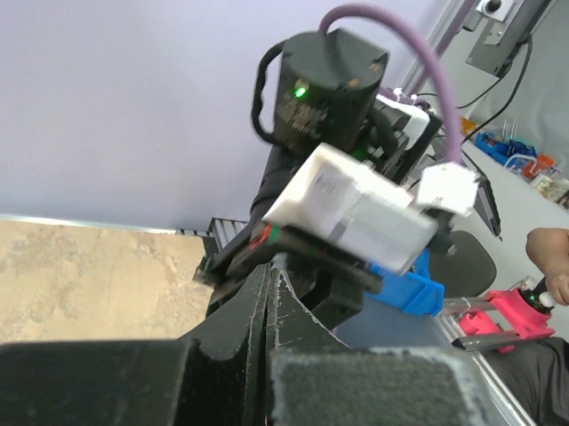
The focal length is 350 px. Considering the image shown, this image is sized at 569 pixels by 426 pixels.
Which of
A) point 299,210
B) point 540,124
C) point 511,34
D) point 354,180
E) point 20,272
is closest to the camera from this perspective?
point 354,180

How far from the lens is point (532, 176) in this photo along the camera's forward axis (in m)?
2.25

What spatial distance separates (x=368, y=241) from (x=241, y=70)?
1.888ft

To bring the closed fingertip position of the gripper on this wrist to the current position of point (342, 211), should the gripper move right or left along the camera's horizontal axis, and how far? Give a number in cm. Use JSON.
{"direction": "right", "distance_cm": 2.7}

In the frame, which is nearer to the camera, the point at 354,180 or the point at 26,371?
the point at 26,371

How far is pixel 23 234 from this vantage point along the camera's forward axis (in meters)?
0.58

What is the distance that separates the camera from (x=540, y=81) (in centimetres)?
232.3

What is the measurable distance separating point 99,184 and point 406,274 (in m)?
0.67

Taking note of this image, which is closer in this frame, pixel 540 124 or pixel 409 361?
pixel 409 361

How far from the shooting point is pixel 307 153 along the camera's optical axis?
8.31 inches

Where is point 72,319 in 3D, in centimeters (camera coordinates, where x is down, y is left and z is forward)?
(15.2, 32.0, 50.4)

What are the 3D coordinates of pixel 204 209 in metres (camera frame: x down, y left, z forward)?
(-0.016, 0.196, 0.788)

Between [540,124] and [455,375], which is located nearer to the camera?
[455,375]

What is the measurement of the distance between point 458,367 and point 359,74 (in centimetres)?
17.3

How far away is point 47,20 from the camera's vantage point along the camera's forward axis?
491 millimetres

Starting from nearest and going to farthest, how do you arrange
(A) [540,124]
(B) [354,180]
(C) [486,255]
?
(B) [354,180]
(C) [486,255]
(A) [540,124]

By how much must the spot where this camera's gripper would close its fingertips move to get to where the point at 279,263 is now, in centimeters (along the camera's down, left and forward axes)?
(-0.2, -0.3, 1.6)

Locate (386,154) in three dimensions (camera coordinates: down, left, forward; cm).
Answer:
(-4.7, -7.5, 26.9)

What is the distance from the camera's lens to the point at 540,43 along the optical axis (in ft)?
7.70

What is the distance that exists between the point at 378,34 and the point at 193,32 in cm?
33.6

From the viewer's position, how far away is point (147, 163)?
2.210 ft

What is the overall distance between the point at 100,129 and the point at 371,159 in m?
0.53

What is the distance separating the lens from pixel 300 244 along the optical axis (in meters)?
0.17

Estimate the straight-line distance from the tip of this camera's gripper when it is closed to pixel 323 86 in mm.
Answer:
95

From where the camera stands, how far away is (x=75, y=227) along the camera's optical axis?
2.091ft

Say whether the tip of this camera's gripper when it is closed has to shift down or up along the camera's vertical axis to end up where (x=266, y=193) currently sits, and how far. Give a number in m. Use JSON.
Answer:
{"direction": "up", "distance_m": 0.039}

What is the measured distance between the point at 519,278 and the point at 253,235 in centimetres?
248.0
